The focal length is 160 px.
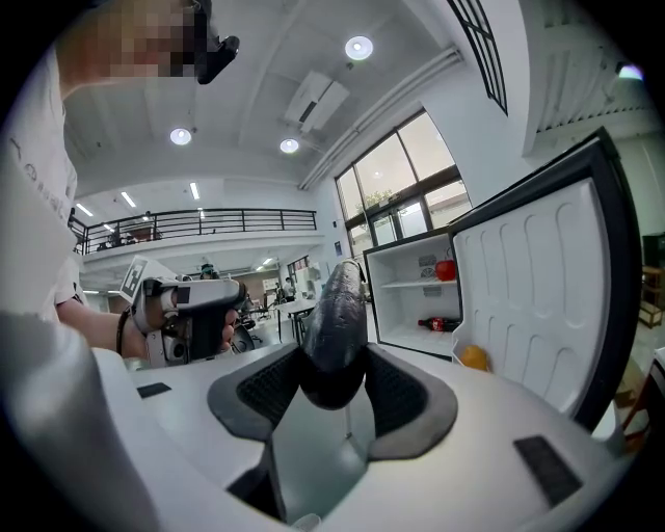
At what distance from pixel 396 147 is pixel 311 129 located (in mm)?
2388

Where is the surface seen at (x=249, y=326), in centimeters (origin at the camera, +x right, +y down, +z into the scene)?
(-175.1, 127.4, 290.9)

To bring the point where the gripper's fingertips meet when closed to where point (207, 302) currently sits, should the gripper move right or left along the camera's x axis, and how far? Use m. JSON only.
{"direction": "left", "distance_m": 0.132}

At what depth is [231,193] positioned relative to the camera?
4.02 meters

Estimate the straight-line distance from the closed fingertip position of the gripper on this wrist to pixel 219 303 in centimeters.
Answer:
12.8

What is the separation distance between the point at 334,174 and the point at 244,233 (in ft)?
11.26

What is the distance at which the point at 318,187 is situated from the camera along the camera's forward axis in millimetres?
5378

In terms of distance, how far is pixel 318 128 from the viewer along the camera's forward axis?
11.517ft

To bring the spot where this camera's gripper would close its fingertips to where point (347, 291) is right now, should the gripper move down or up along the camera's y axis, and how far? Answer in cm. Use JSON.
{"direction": "up", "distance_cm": 3.4}

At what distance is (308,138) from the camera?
379.4 centimetres

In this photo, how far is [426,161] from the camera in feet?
9.23

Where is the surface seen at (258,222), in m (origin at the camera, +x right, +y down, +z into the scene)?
(-2.317, -1.306, 4.422)

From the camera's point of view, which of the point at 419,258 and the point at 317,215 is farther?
the point at 317,215

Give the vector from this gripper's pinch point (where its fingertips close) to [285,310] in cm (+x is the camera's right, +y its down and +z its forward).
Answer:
(-78.0, 66.5, 230.3)

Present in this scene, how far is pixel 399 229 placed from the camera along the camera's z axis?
3.68m

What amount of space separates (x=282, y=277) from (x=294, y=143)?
4464mm

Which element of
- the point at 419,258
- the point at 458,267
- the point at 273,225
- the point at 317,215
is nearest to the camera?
the point at 458,267

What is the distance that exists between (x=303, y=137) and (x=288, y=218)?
8.398ft

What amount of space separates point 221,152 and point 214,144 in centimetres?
32.6

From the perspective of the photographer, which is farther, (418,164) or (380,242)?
(380,242)

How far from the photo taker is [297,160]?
4751 millimetres

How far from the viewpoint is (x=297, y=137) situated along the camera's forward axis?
3.73 m

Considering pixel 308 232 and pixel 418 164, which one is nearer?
pixel 418 164

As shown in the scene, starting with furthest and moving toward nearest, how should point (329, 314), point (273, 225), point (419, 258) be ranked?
point (273, 225)
point (419, 258)
point (329, 314)

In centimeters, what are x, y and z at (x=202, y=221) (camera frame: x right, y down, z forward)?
(-362.5, -120.4, 347.2)

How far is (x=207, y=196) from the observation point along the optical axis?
359.9 cm

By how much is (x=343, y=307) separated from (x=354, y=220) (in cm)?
478.3
